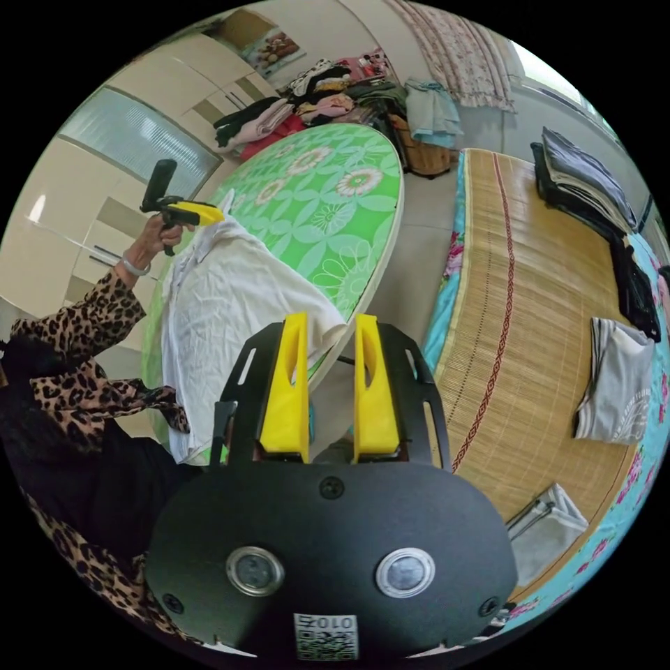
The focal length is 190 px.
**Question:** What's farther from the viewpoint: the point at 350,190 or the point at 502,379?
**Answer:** the point at 502,379

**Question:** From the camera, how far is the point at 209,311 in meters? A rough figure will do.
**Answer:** around 0.35 metres

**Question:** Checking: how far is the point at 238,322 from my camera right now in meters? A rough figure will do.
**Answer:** around 0.30 metres

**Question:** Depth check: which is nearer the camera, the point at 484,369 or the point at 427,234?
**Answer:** the point at 484,369

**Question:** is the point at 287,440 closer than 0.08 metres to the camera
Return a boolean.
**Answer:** true

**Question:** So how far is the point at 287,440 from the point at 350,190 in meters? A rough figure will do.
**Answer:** around 0.35 metres

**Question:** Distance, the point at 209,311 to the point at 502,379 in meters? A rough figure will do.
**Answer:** around 0.69 metres

